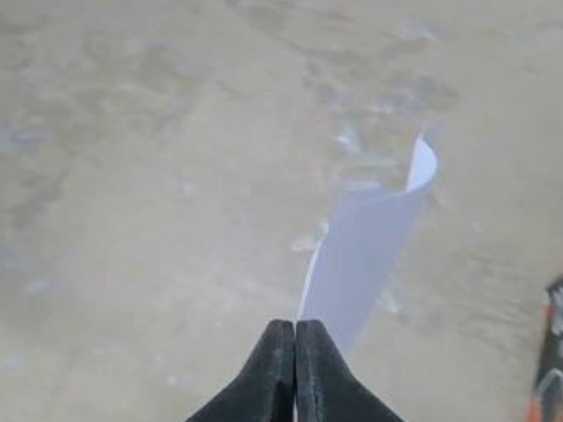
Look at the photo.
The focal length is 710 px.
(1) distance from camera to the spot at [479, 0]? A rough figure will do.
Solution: ~549 mm
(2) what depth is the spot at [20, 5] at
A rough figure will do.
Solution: ~698 mm
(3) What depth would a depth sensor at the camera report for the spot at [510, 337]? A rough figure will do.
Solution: ~478 mm
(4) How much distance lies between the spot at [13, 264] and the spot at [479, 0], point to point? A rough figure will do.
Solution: ~449 mm
